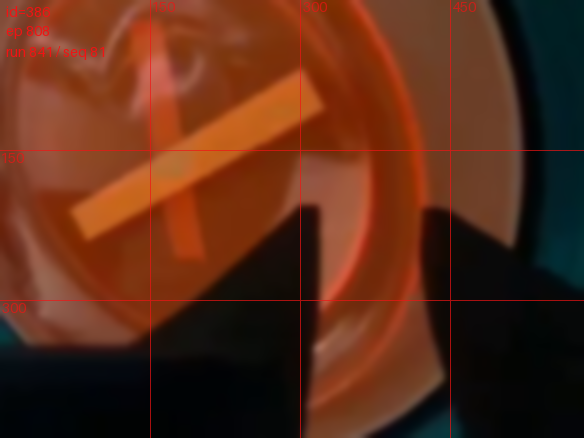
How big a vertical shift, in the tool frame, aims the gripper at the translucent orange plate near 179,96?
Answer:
12 millimeters up.
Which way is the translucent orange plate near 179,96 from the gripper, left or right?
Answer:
Left.
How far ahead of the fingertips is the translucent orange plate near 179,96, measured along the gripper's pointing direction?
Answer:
51 millimeters.
